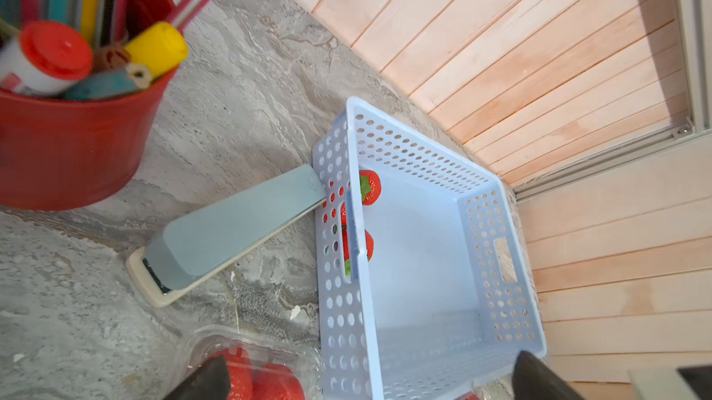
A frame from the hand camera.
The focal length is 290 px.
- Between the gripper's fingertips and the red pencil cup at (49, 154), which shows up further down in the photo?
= the gripper's fingertips
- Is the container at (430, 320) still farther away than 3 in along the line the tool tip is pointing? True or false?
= true
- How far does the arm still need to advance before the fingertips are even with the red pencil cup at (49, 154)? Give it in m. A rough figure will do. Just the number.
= 0.06
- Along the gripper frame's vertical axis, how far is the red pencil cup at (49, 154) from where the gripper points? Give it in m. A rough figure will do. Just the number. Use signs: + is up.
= 0.05
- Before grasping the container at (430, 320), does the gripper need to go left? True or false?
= false
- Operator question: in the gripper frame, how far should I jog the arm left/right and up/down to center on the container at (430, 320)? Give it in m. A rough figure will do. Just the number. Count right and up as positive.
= 0.08, -0.21
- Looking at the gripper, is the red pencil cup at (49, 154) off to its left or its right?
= left
